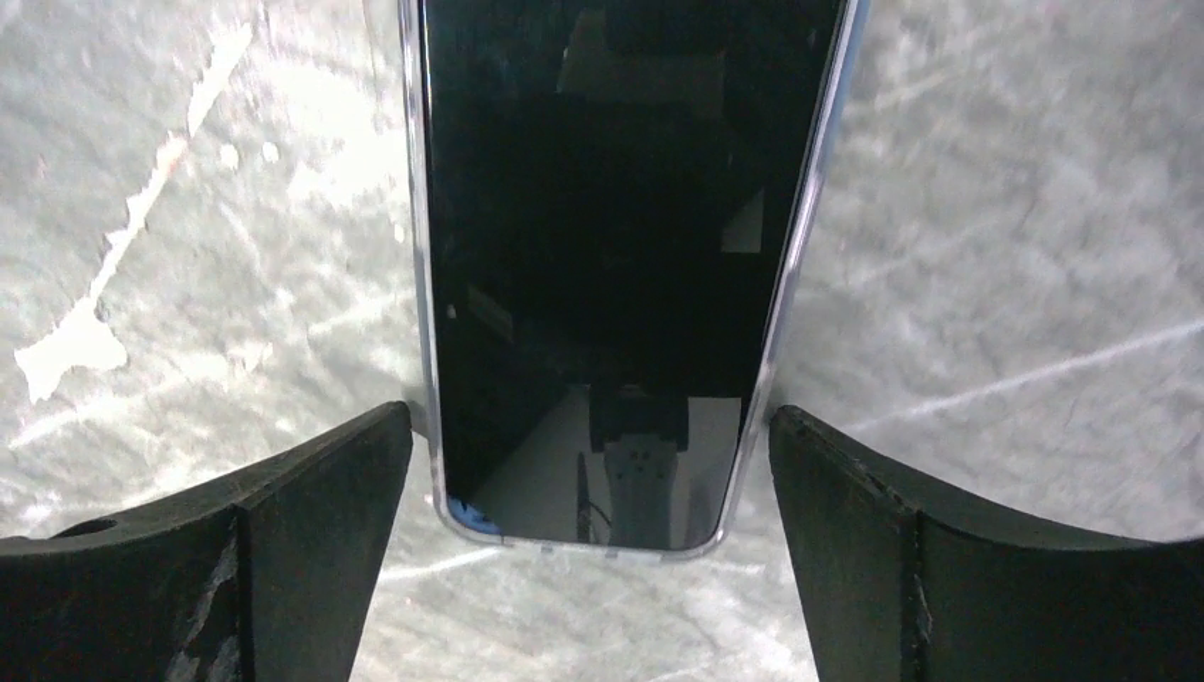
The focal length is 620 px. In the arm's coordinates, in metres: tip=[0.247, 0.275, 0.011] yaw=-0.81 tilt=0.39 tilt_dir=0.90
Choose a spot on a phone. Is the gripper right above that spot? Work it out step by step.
Phone: at (625, 120)
Going straight down, the gripper lands at: (589, 415)
Error right in the picture ≈ 0.008 m
Error up in the picture ≈ 0.069 m
Picture right, in the arm's axes = (cos(yaw), sin(yaw)) = (cos(-0.81), sin(-0.81)) = (0.689, -0.724)
Picture up, in the arm's axes = (-sin(yaw), cos(yaw)) = (0.724, 0.689)
Move = error right × picture right + error up × picture up = 0.008 × (0.689, -0.724) + 0.069 × (0.724, 0.689) = (0.055, 0.042) m
Target = tip + move = (0.247, 0.275) + (0.055, 0.042) = (0.302, 0.317) m
Length of the move = √(0.055² + 0.042²) = 0.069 m
Lined up (within 0.02 m)? 0.069 ≥ 0.02, so no
